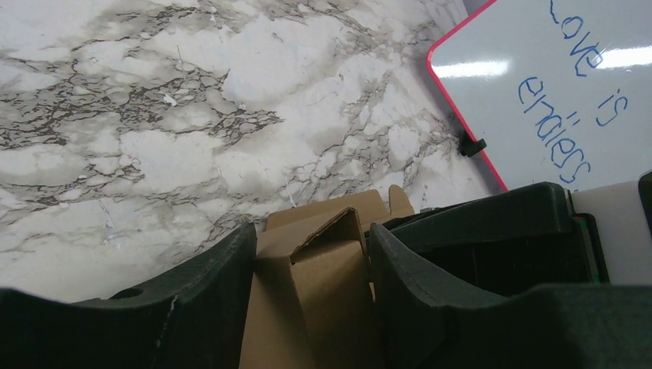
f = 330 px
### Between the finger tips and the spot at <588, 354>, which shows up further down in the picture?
The spot at <588, 354>.

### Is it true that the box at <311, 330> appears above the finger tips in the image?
No.

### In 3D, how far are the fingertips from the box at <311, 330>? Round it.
~4 centimetres.

